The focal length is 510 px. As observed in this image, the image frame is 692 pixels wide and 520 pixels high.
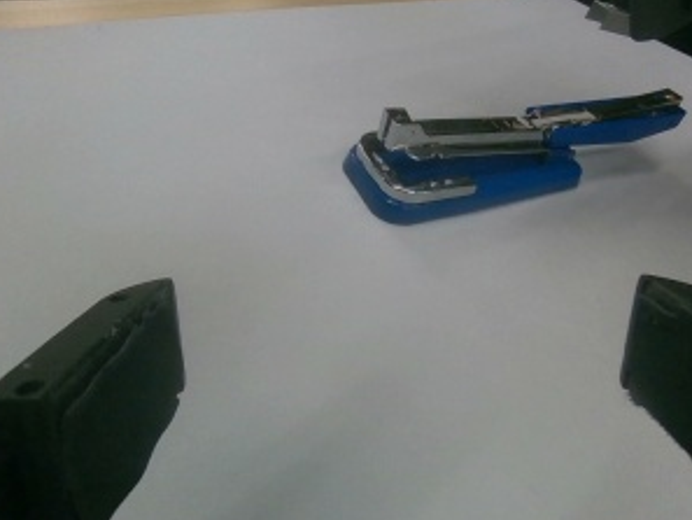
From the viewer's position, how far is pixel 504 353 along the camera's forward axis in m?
0.20

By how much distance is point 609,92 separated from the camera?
0.41 metres

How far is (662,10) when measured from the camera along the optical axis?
206mm

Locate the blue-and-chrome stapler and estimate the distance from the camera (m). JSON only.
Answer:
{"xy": [492, 152], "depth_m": 0.258}

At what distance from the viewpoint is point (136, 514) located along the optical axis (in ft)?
0.45

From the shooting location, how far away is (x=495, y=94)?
36.4 cm

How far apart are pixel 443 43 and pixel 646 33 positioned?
22.8 cm

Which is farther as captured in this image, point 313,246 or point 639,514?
point 313,246

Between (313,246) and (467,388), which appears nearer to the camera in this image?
(467,388)

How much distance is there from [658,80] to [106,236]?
46.9 centimetres

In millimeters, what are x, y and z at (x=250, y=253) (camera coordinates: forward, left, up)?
(213, 40, 3)

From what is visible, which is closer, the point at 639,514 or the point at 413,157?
the point at 639,514

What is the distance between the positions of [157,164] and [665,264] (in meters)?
0.26

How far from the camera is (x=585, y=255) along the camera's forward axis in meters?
0.25

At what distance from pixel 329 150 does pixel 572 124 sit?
0.441 ft

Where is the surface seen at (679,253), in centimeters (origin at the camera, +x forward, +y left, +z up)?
(26.4, -17.7, 0.4)

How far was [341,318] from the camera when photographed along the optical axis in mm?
197

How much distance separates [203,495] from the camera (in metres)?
0.14
